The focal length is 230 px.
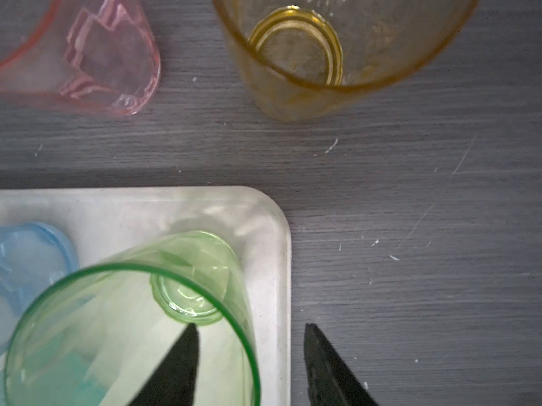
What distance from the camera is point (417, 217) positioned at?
170mm

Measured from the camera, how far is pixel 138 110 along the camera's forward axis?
0.476ft

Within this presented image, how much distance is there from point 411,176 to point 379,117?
0.146 ft

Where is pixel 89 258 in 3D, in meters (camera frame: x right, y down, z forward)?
(-0.131, 0.038, 0.156)

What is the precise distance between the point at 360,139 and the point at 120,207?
0.172 m

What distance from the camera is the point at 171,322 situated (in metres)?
0.163

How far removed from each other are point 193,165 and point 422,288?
18.8 cm

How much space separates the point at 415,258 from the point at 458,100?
106 mm

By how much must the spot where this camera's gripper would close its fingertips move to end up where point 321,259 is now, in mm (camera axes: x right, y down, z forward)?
(42, -12, 74)

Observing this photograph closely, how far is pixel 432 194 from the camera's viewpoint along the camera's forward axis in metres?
0.169

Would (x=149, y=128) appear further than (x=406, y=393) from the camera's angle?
No

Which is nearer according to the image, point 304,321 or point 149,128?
point 149,128

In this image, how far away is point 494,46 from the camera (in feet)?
0.527

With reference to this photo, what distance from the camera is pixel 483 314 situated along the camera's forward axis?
0.595 feet

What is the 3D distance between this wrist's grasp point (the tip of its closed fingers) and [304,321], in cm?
9.1

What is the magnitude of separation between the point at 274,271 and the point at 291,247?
2.3 cm

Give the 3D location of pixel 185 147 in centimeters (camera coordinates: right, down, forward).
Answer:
(-6.0, -3.6, 15.4)

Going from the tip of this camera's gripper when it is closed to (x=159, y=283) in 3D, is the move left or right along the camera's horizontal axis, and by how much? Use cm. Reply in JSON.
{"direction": "left", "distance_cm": 7.6}

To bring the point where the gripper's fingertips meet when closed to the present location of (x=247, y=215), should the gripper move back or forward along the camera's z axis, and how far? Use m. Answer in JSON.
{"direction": "forward", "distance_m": 0.065}

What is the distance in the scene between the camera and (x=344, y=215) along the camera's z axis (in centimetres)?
16.6

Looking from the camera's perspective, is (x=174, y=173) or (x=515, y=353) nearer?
(x=174, y=173)

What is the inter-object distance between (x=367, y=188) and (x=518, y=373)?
0.603ft

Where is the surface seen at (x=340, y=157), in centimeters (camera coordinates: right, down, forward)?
(4.8, -2.9, 16.2)

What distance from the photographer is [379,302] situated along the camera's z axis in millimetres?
175

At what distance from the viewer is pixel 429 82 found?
6.31 inches
